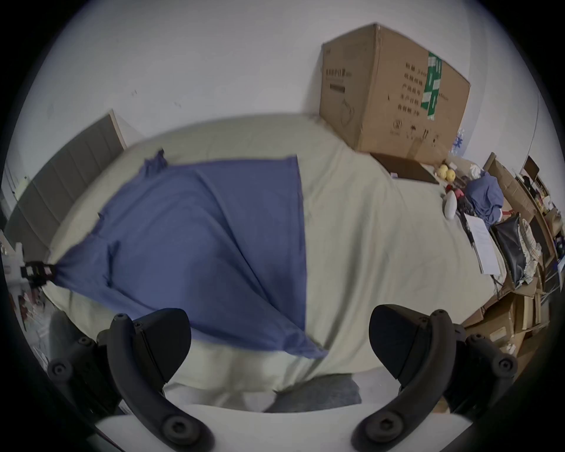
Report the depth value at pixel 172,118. Looking through the camera, pixel 172,118 is about 82.6 cm away.
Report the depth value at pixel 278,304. Looking through the camera, pixel 278,304 is about 22.2 cm away.
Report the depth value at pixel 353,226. Looking through the camera, pixel 353,226 is about 31.0 cm away.
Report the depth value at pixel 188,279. Looking through the camera, pixel 188,279 is about 23.7 cm away.
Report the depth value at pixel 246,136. Looking through the camera, pixel 246,136 is about 60.7 cm away.
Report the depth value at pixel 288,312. Looking through the camera, pixel 288,312 is about 21.5 cm away.
